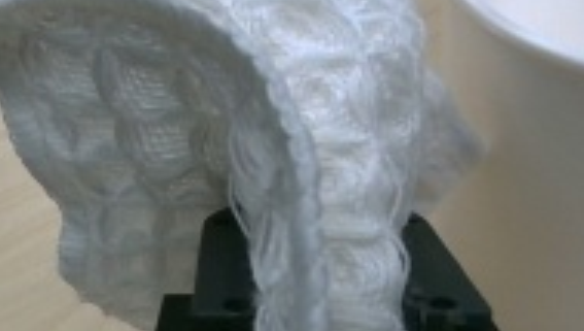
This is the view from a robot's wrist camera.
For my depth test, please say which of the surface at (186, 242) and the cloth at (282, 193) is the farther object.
The more distant is the surface at (186, 242).
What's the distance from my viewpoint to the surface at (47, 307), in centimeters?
It's roughly 25.1 centimeters from the lens.
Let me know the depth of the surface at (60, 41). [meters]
Close to 0.091 meters.
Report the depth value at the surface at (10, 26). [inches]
The depth is 3.6 inches.
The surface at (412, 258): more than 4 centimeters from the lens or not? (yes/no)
yes
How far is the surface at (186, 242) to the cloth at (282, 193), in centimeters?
3.4 centimeters
